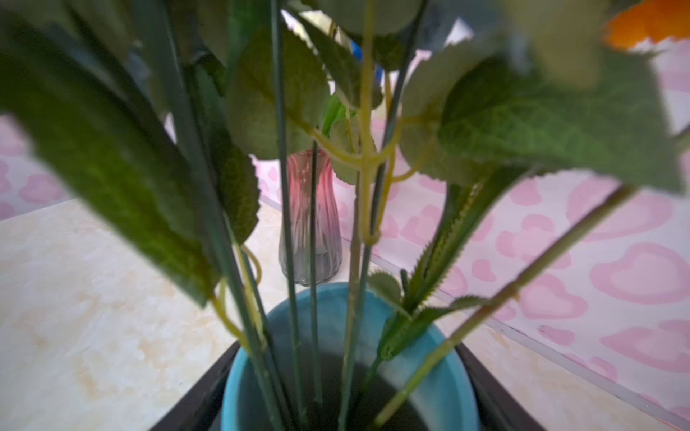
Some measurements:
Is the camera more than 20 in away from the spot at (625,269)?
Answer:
No
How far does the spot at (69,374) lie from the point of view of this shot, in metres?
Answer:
Around 0.267 m
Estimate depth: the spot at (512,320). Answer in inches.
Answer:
Around 14.1 in
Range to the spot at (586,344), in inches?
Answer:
Around 12.3 in
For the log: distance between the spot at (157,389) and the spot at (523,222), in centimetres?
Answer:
Around 46.2 cm
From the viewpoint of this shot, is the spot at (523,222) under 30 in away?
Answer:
Yes
